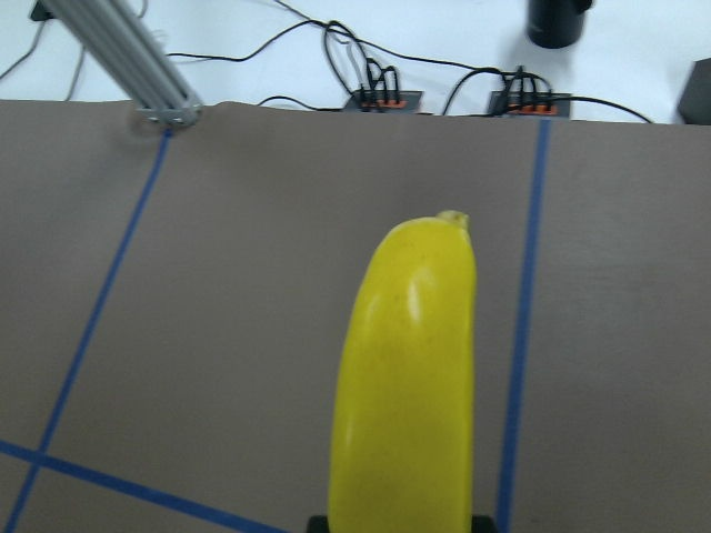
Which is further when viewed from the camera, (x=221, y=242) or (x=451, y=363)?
(x=221, y=242)

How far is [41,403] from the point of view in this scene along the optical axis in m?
0.48

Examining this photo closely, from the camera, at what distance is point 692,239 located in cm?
40.4

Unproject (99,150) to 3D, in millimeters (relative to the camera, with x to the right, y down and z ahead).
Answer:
(-301, -134, 602)

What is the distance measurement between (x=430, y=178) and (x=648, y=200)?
0.605 ft

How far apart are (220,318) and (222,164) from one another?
0.573 feet

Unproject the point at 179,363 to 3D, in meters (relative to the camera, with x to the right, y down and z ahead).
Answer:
(-0.159, 0.089, 0.463)

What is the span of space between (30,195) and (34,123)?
0.12 m

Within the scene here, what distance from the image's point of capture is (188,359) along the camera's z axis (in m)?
0.46

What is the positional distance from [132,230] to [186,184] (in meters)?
0.07

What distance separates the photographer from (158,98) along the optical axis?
0.55 metres

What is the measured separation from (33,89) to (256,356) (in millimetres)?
698

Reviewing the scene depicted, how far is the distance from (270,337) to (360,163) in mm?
191

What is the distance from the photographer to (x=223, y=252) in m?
0.50

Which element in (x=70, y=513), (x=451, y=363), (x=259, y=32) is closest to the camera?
(x=451, y=363)

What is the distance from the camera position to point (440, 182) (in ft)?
1.57

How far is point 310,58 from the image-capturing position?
0.72 metres

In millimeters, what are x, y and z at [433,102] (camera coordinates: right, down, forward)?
(98, -203, 640)

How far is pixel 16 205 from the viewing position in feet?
1.96

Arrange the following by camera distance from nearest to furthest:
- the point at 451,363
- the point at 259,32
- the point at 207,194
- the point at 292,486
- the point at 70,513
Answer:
the point at 451,363 → the point at 292,486 → the point at 70,513 → the point at 207,194 → the point at 259,32

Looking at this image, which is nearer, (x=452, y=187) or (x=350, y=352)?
(x=350, y=352)

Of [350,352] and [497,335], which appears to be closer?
[350,352]

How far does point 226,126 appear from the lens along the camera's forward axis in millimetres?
572
